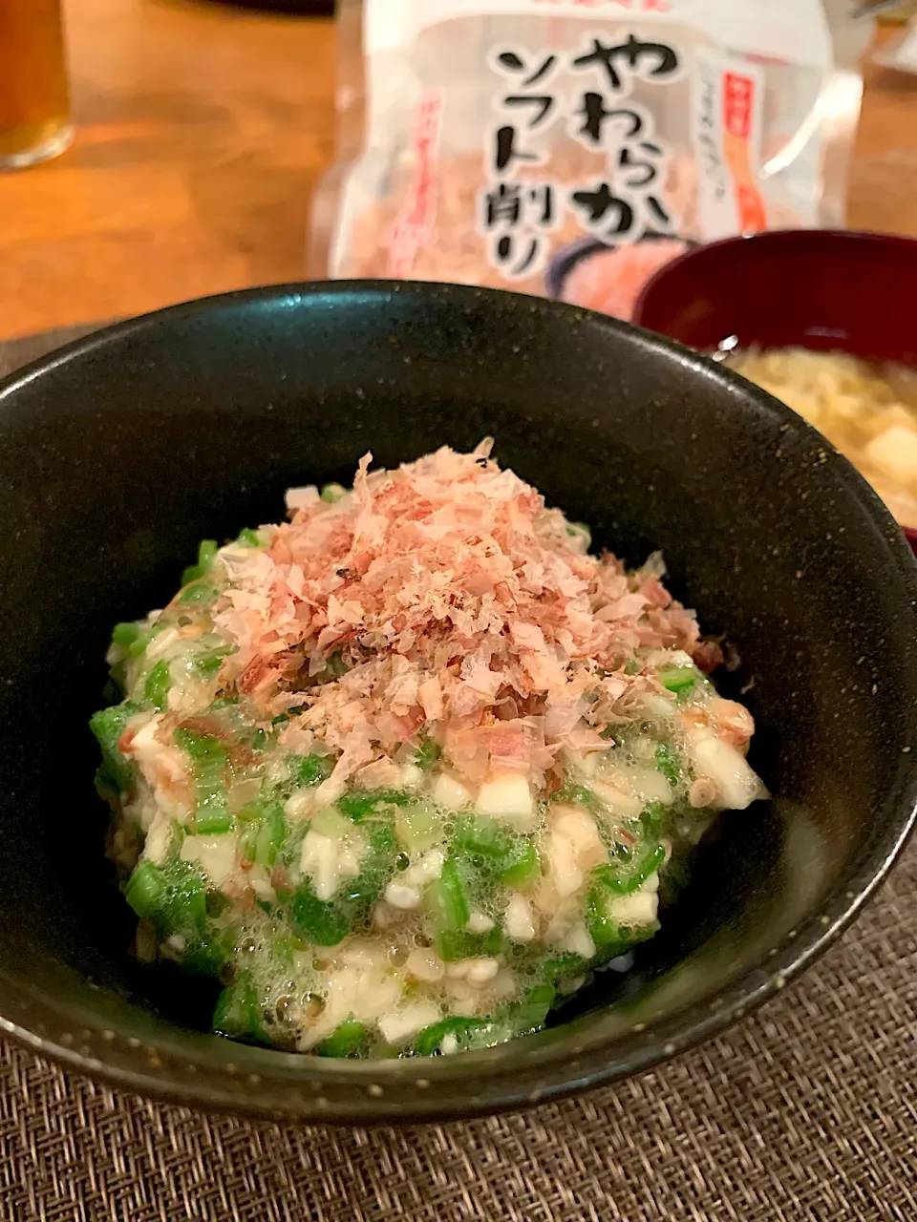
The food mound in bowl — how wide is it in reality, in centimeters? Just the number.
8.7
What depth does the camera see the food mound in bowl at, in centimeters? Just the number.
22.4
